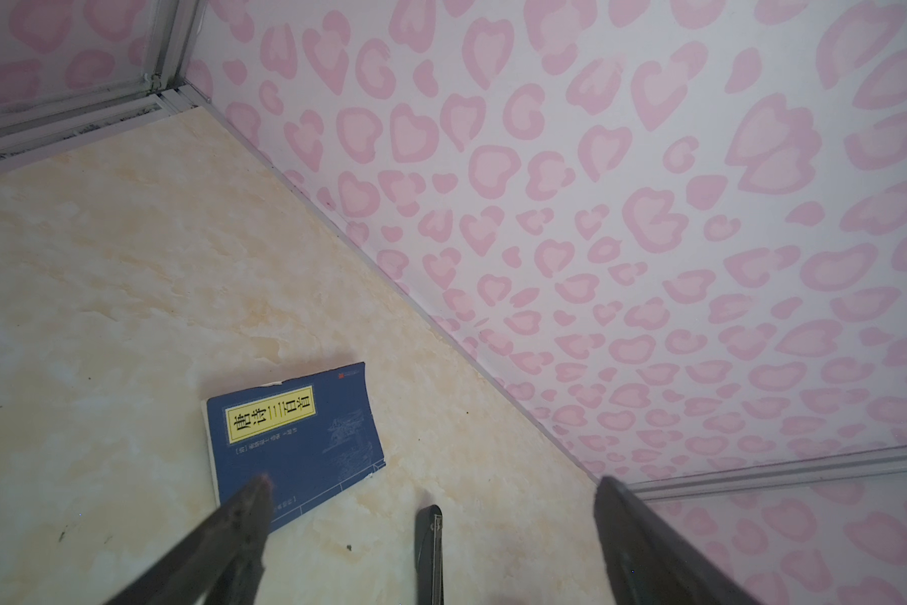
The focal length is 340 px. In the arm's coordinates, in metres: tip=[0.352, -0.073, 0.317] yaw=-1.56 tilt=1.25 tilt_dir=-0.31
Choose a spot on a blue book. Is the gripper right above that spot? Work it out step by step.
Blue book: at (294, 435)
Spot straight below the gripper: (157, 556)
Gap right in the picture ≈ 0.080 m
Gap up in the picture ≈ 0.101 m
Picture right, in the arm's axes = (cos(yaw), sin(yaw)) = (cos(-1.56), sin(-1.56)) = (0.011, -1.000)
Picture up, in the arm's axes = (-sin(yaw), cos(yaw)) = (1.000, 0.011)
Move = gap right × picture right + gap up × picture up = 0.080 × (0.011, -1.000) + 0.101 × (1.000, 0.011) = (0.102, -0.079) m
Goal = tip + move = (0.352, -0.073) + (0.102, -0.079) = (0.454, -0.152) m
Length of the move = √(0.102² + (-0.079)²) = 0.129 m
Lined up (within 0.02 m)? 0.129 ≥ 0.02, so no
